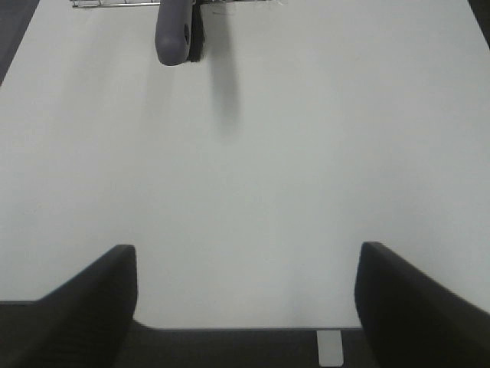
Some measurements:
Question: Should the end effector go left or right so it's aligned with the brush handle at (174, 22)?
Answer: Left.

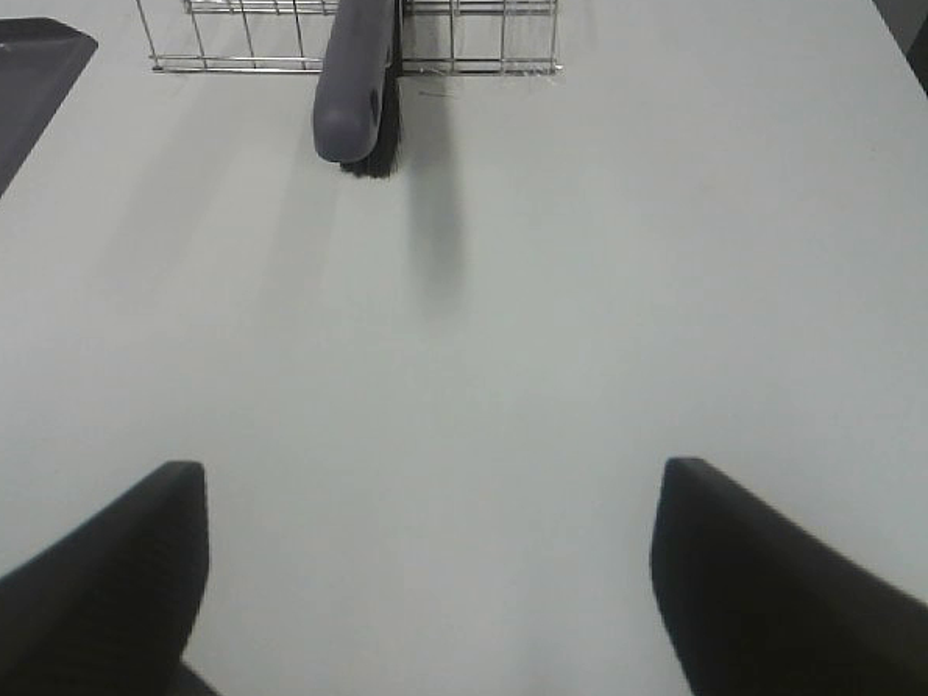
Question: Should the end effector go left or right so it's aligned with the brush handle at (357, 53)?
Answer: Left.

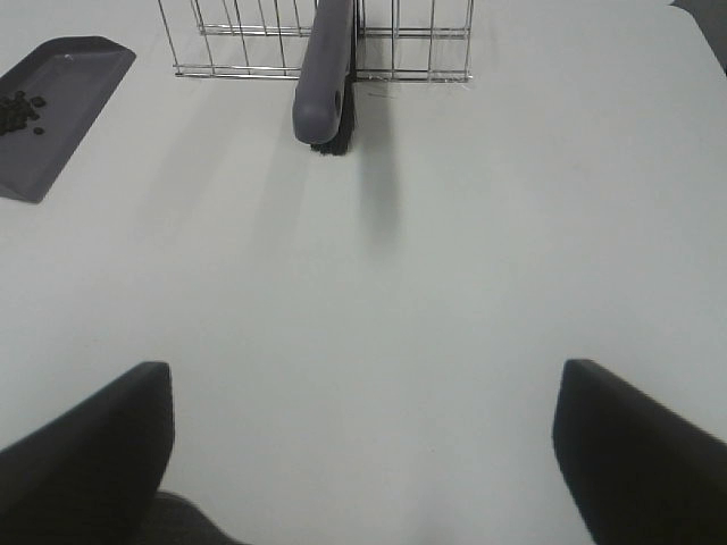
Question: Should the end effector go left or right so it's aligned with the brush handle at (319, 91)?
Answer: Left.

